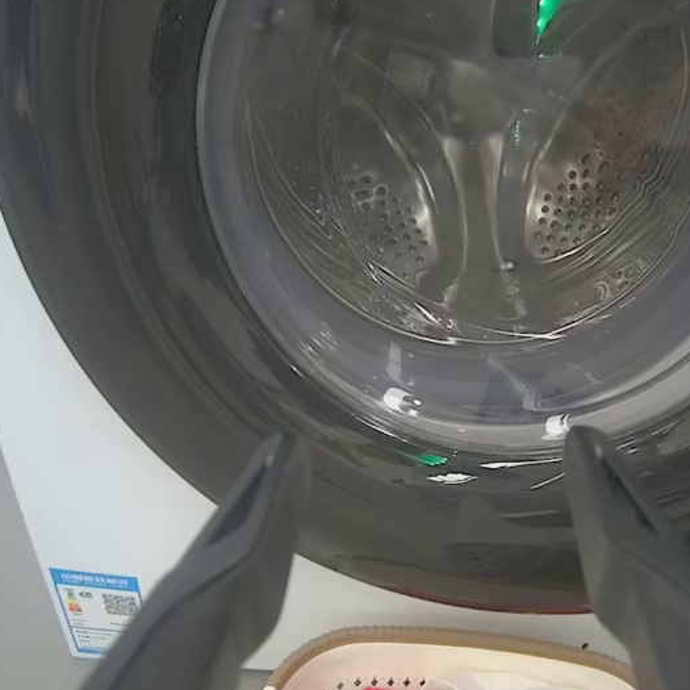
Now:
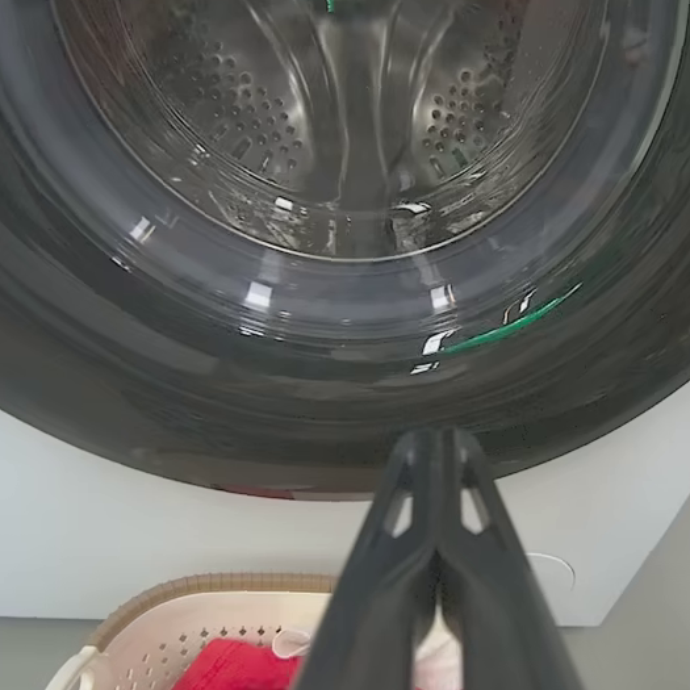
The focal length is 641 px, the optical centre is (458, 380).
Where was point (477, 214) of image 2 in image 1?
[598, 305]
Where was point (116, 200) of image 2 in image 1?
[300, 306]
